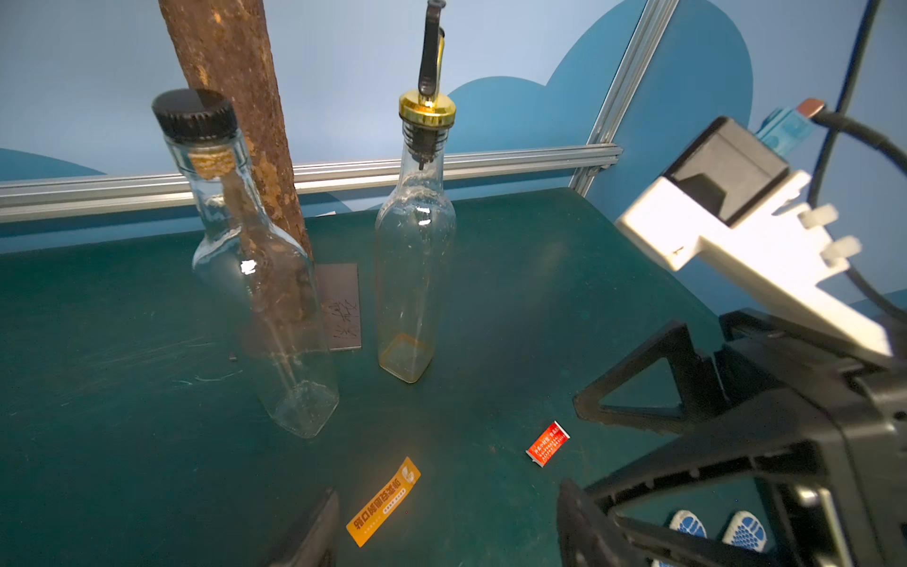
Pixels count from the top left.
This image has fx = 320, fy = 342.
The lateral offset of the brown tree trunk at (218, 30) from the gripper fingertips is 13.4 centimeters left.
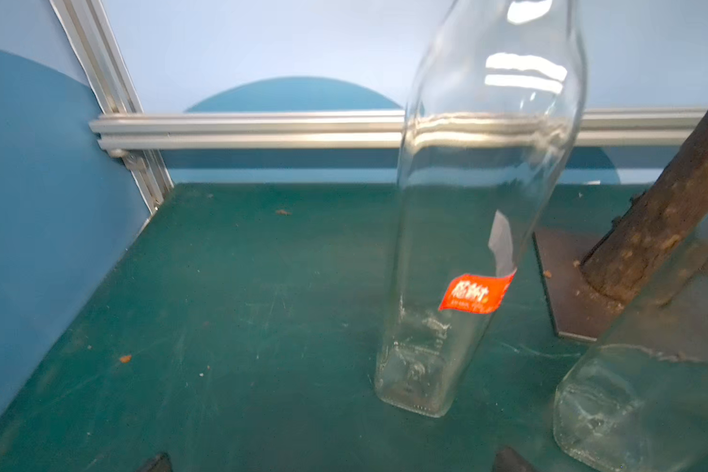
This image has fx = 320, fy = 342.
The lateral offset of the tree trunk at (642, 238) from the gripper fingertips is 23.6 centimeters right.
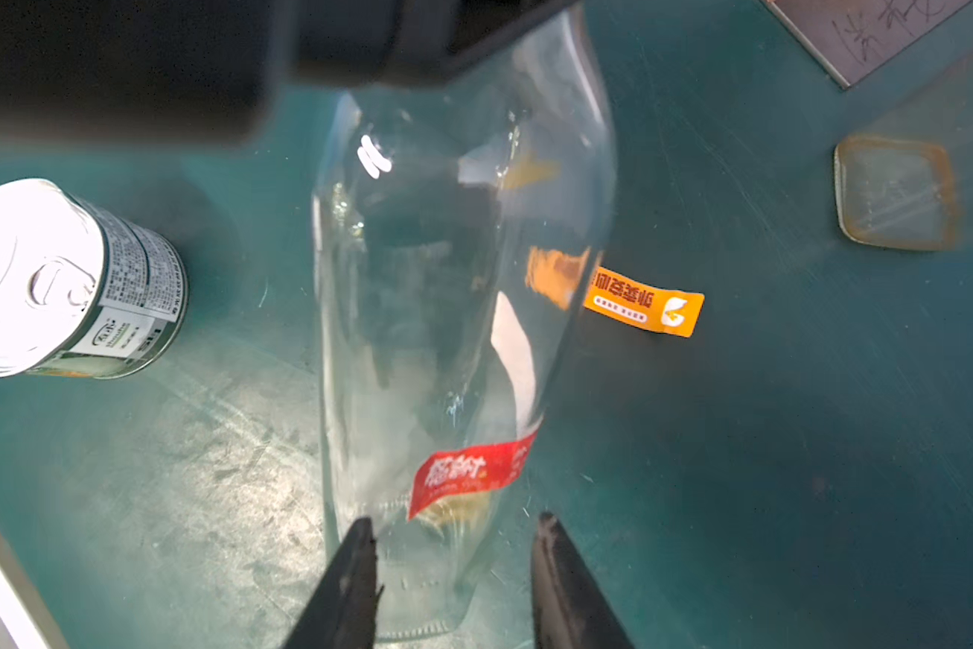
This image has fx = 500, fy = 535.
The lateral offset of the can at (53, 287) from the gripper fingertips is 16.8 centimeters left.
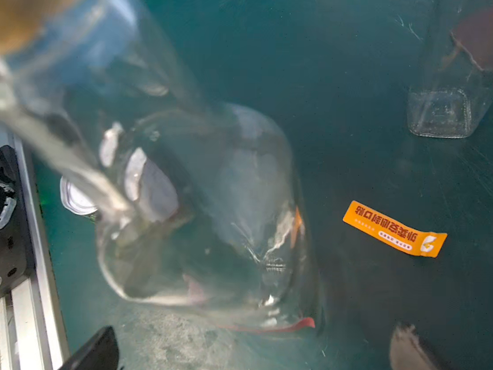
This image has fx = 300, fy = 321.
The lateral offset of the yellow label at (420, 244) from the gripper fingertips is 14.0 centimeters right.
